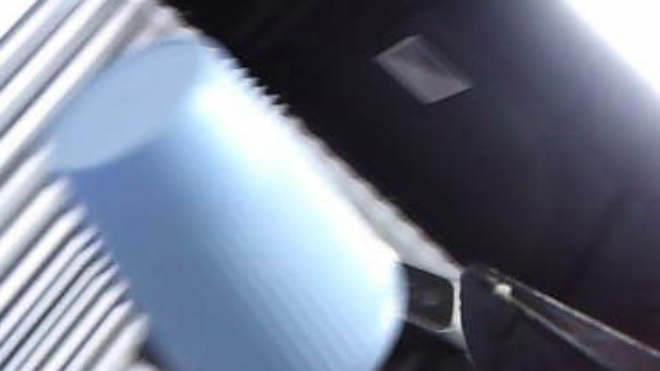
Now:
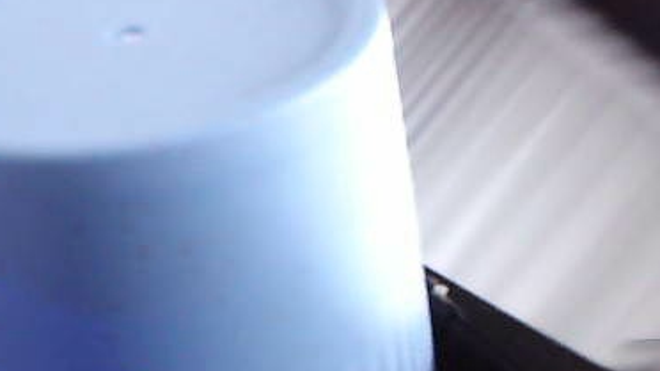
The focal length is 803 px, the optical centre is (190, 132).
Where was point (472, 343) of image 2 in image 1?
on the gripper
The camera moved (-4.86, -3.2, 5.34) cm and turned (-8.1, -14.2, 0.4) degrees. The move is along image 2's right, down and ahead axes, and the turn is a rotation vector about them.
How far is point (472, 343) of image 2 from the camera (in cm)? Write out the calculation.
Match in image 1: it moves with the camera, so can't triangulate
Depth by eye ≈ 10.6 cm
